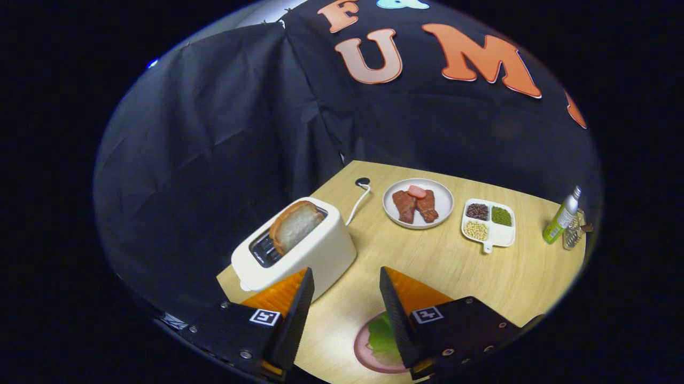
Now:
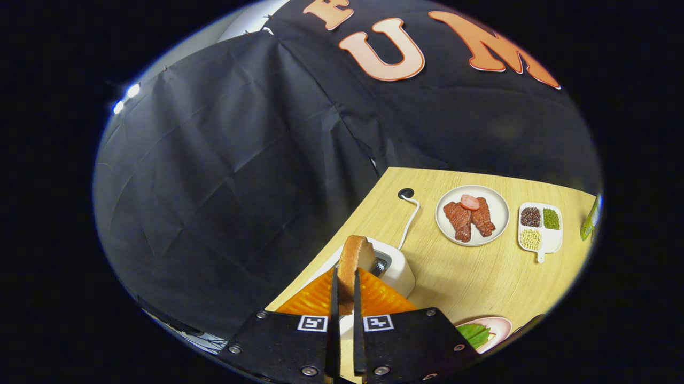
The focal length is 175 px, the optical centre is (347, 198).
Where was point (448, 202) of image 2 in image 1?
[397, 190]
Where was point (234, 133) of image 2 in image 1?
[223, 111]
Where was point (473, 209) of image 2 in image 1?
[419, 197]
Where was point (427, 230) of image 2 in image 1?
[374, 212]
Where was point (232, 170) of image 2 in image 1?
[213, 143]
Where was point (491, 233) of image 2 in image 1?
[433, 219]
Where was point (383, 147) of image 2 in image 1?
[353, 144]
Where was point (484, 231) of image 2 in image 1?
[427, 216]
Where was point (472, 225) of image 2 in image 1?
[416, 211]
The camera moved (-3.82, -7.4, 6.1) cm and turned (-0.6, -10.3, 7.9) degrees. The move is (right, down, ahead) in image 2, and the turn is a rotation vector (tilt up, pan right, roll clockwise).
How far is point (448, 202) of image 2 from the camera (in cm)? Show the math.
Match in image 1: (397, 190)
Lens distortion: too large to triangulate
Depth ≈ 43.5 cm
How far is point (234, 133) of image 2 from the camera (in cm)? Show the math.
Match in image 1: (223, 111)
Lens distortion: too large to triangulate
Depth ≈ 60.9 cm
